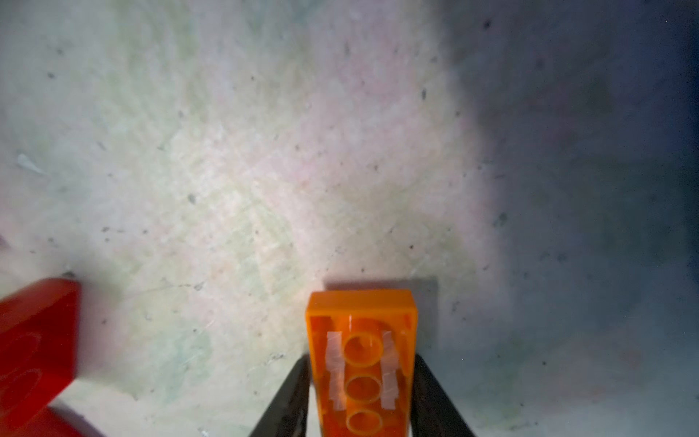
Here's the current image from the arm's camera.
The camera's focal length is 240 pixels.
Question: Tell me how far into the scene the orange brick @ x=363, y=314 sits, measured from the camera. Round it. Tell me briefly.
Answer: 3 inches or so.

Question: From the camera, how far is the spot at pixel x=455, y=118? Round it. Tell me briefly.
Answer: Somewhere near 3 inches.

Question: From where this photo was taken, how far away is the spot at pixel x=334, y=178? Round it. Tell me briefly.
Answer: 3 inches.

